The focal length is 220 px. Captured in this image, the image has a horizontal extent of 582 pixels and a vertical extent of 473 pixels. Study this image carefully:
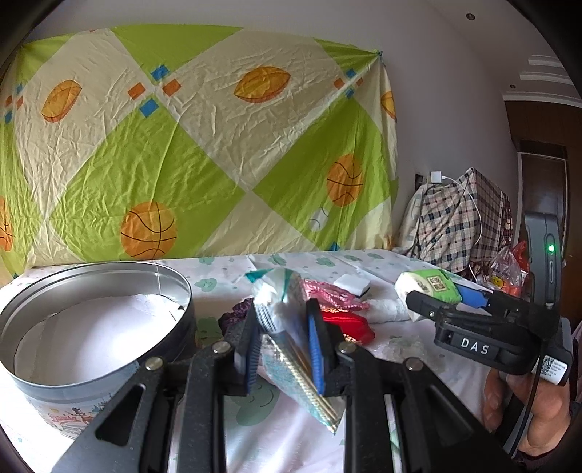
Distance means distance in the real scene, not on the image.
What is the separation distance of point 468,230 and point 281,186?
2.468ft

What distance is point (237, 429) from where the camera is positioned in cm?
12.6

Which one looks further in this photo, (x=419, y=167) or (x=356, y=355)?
(x=419, y=167)

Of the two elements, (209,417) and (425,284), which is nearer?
(209,417)

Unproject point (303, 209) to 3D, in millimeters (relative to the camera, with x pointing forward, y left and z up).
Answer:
(613, -53, 109)

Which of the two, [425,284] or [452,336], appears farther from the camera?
[425,284]

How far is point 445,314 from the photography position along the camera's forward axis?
12.9cm

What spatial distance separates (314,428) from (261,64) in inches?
27.35

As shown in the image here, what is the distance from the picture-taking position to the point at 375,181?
65.1 cm

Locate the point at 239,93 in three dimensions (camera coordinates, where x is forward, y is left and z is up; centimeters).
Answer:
(43.8, 11.0, 37.8)

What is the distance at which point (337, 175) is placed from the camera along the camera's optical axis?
2.024 ft

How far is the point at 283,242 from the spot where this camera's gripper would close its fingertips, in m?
0.49

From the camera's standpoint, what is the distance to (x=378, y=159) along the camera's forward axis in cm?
63.2

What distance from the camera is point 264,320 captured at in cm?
9.8

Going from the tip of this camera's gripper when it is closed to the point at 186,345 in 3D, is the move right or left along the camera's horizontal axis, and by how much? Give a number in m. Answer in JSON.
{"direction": "left", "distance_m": 0.085}

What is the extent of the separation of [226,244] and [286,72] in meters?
0.50

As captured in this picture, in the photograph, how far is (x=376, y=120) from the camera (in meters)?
0.60

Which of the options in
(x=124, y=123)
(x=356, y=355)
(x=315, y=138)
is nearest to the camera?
(x=356, y=355)

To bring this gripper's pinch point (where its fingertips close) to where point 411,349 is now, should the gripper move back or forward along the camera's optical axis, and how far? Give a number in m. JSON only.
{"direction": "forward", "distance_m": 0.060}

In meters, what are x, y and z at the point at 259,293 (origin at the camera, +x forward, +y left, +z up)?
(0.102, 0.011, -0.021)

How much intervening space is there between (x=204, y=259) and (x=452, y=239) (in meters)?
0.86

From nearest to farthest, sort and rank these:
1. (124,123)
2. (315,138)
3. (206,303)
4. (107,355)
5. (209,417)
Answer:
(209,417), (107,355), (206,303), (124,123), (315,138)

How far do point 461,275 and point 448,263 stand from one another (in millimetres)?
95

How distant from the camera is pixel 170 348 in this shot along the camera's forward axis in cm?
14.0

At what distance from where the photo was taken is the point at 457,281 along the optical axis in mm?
425

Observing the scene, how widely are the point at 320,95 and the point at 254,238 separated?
0.46 metres

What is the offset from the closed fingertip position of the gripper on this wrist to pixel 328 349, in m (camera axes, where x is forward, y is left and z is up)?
(-0.055, -0.016, -0.002)
